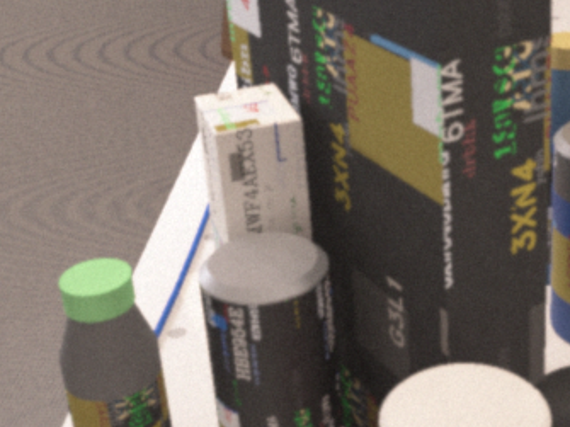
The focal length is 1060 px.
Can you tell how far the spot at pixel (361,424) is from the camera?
52.4cm
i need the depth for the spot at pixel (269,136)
44.7cm
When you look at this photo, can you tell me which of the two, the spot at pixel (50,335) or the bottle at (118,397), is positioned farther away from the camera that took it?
the spot at pixel (50,335)
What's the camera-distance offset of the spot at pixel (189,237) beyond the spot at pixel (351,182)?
28.8cm
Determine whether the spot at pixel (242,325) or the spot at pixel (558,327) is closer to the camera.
the spot at pixel (242,325)
